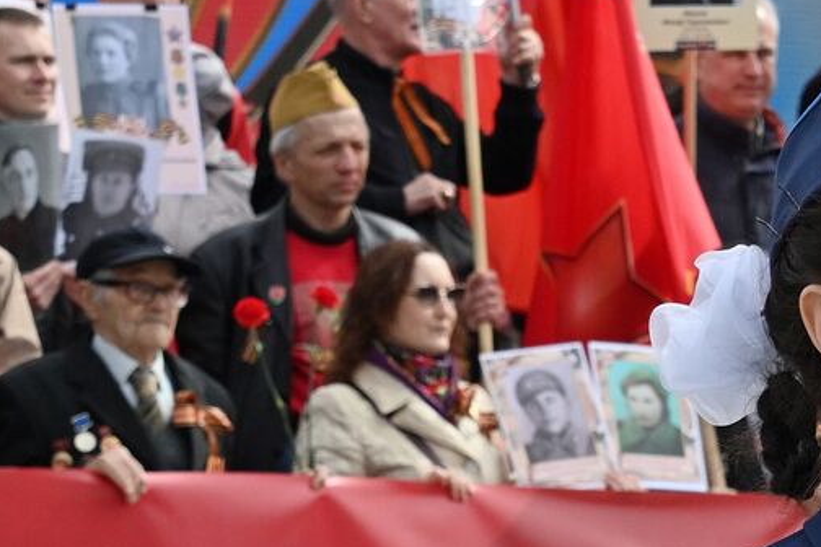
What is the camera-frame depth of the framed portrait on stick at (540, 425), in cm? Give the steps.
Edges: (533, 346), (565, 488)
True span across the line of sight: about 33.5 cm
Span in pixels = sqrt((565 - 533)^2 + (488 - 346)^2) = 146 px
Focal length: about 3310 px
Distance from the camera = focal length * true span / span in pixels = 3310 * 33.5 / 146 = 759.5 cm
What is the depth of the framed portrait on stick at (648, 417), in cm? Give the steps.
Edges: (635, 345), (666, 490)
True span across the line of sight: about 34.8 cm
Span in pixels = sqrt((666 - 635)^2 + (490 - 345)^2) = 148 px
Distance from the camera = focal length * true span / span in pixels = 3310 * 34.8 / 148 = 778.3 cm
